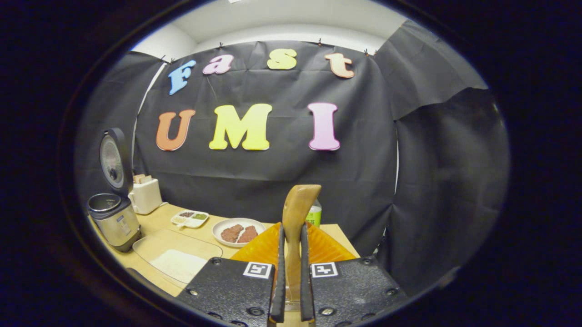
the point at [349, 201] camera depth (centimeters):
73.8
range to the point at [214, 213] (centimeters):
74.4
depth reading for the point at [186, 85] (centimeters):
64.4
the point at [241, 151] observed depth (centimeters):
77.3
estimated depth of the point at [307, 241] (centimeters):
10.0
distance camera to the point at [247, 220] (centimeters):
56.9
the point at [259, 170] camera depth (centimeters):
76.6
